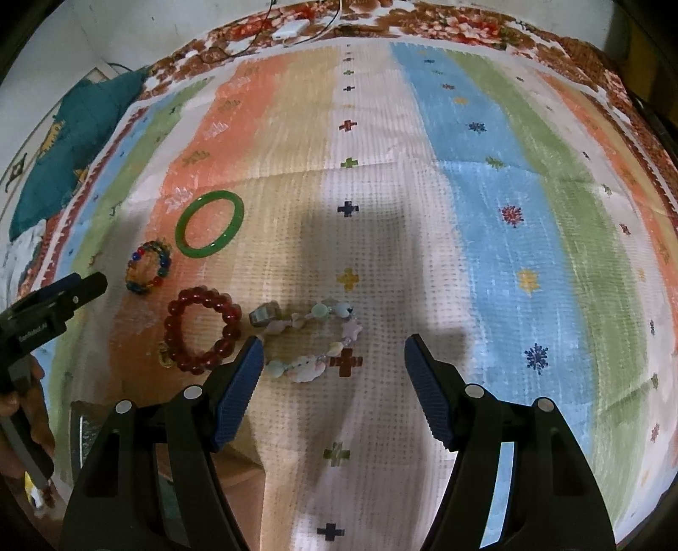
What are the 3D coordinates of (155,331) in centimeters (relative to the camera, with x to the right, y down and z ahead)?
(-15.8, 4.7, 18.3)

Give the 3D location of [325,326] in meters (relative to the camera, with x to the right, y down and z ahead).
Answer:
(-0.008, 0.032, 0.168)

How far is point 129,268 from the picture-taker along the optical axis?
0.710 ft

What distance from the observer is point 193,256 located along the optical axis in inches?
8.18

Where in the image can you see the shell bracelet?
[309,339]

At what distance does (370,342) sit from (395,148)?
0.179 m

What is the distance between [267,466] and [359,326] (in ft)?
0.375

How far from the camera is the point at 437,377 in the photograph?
3.27 inches

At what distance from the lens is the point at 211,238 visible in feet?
0.697

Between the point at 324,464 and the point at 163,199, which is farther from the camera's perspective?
the point at 163,199

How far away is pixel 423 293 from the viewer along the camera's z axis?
0.544 ft

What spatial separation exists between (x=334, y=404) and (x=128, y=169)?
470mm

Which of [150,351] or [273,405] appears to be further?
[150,351]

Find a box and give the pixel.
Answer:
[237, 498]

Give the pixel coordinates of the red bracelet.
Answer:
(202, 329)

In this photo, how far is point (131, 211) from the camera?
10.01 inches

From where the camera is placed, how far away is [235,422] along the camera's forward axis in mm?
75

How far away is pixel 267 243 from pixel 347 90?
0.822 ft

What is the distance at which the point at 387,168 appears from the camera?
213 millimetres

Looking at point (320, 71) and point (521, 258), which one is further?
point (320, 71)
